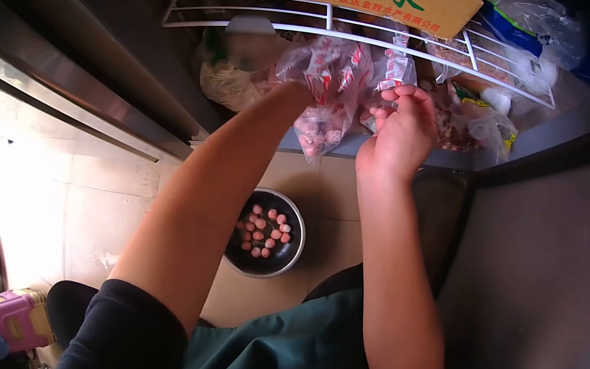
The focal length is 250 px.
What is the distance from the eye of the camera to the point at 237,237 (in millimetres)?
677

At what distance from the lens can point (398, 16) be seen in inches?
9.27

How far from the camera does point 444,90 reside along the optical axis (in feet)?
1.48

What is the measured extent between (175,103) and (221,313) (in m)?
0.60

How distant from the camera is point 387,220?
228 millimetres

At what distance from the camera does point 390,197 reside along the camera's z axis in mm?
225

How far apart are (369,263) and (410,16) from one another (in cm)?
29.9

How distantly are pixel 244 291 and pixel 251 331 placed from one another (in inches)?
10.96

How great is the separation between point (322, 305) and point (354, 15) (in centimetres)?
55.1

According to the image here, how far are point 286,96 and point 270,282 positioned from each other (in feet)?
1.73

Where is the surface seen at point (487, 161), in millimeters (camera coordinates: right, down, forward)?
(440, -49, 434)

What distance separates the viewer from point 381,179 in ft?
0.75

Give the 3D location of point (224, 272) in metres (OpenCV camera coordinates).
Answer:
(-0.195, 0.250, 0.646)

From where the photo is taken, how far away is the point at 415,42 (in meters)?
0.48

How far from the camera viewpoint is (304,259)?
0.70 meters

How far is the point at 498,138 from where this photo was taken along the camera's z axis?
0.34 m

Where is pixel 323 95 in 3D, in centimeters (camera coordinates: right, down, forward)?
(4.6, -14.3, 38.0)
